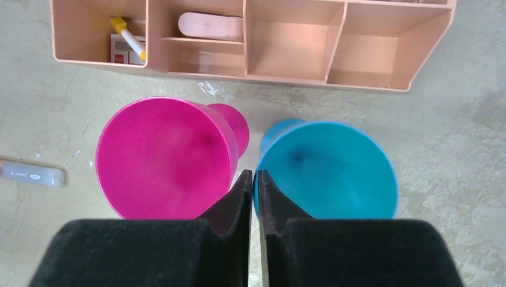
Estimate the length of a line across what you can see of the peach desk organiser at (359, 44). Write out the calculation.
Physical size ≈ 32.8 cm
Edges: (53, 45), (436, 45)
Size in the image = 436 - 53 = 383 px
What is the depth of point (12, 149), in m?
0.332
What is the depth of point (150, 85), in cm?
30.9
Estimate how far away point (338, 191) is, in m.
0.168
